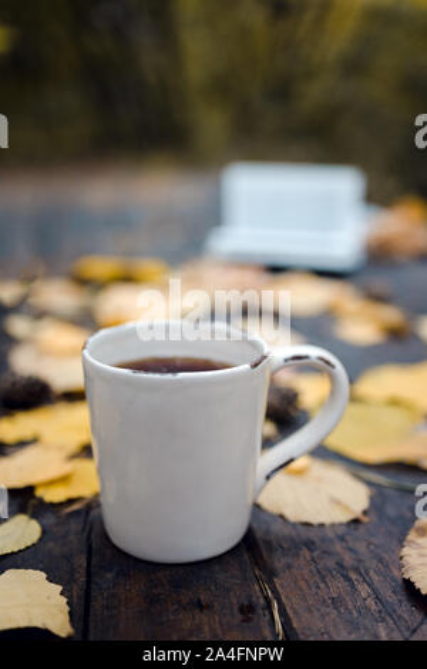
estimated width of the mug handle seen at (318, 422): 1.5 in
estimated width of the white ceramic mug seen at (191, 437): 4.0 in
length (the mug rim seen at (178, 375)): 3.3 in
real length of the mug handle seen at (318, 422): 3.1 in
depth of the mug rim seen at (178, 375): 16.9 in
